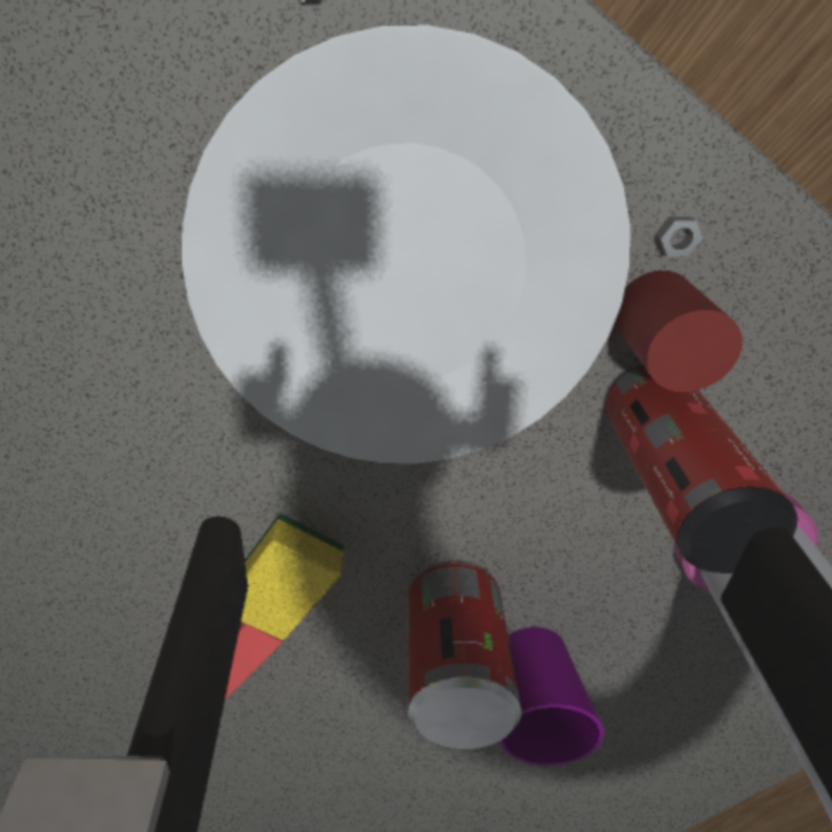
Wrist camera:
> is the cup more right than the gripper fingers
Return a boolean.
true
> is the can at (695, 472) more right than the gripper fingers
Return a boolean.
true
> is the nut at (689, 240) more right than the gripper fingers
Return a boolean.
true
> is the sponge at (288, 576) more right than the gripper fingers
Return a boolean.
false
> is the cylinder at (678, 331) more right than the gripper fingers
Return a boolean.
true
